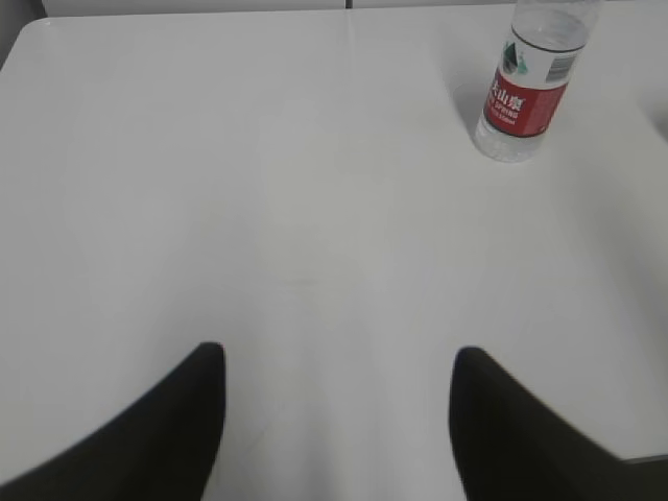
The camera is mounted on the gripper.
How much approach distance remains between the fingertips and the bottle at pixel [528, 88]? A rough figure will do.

Approx. 13 inches

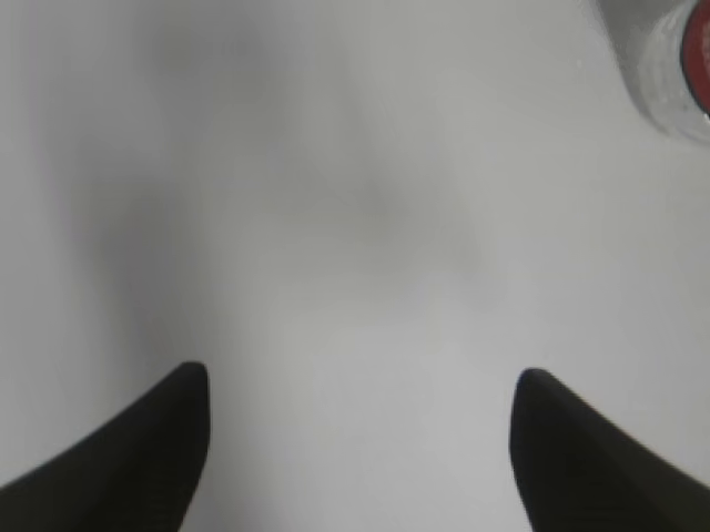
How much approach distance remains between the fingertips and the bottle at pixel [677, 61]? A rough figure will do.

Approx. 5 inches

